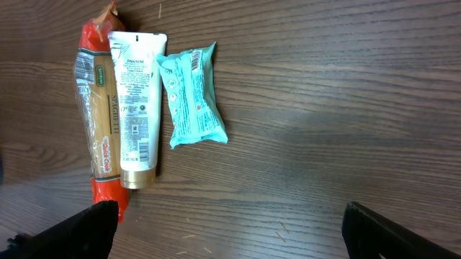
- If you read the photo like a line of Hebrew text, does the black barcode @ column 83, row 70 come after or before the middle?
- after
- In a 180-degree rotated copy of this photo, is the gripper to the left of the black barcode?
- yes
